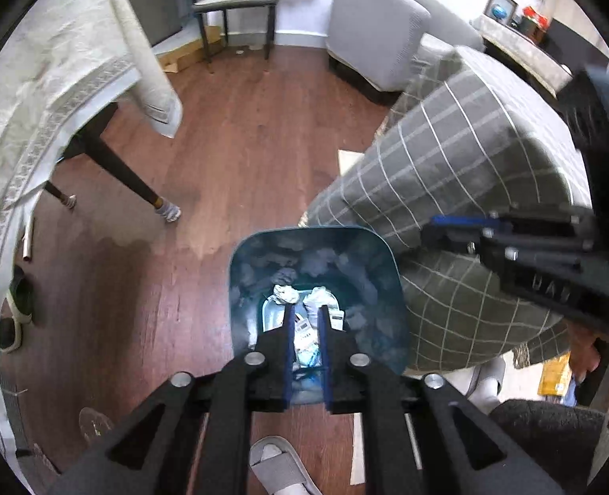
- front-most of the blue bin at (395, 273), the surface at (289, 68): the blue bin at (395, 273)
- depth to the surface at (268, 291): 0.532m
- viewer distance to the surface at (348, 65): 0.889m
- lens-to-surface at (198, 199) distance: 0.659m
